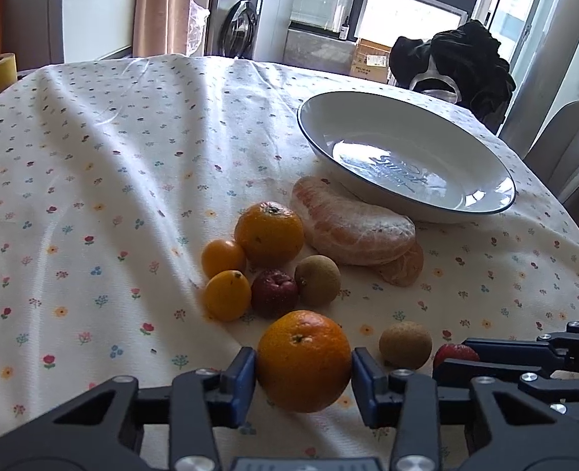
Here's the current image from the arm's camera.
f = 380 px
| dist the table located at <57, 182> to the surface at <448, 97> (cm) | 121.0 |
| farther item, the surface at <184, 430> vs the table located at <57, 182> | table located at <57, 182> |
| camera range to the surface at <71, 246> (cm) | 21.0 |
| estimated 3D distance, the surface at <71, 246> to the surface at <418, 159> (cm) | 32.0 |
